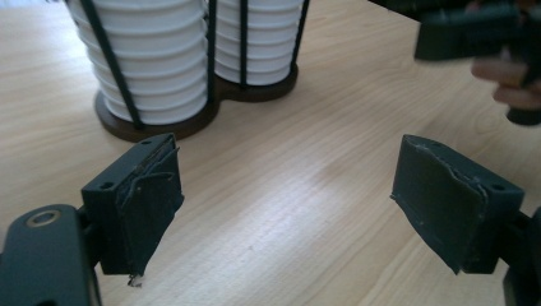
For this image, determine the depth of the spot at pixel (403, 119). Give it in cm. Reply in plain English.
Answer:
It's 28.7 centimetres away.
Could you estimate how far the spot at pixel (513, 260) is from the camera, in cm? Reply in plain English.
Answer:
It's 6.5 centimetres away.
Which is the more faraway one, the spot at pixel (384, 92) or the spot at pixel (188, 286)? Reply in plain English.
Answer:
The spot at pixel (384, 92) is the more distant one.
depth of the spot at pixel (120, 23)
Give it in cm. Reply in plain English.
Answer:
I'd say 16.0 centimetres.
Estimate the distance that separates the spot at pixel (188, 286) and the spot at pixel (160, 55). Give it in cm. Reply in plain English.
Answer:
The distance is about 14.3 centimetres.
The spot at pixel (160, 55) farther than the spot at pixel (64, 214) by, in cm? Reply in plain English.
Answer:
By about 11.4 centimetres.
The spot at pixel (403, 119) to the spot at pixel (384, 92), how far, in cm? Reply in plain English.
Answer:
Estimated: 4.6 centimetres.
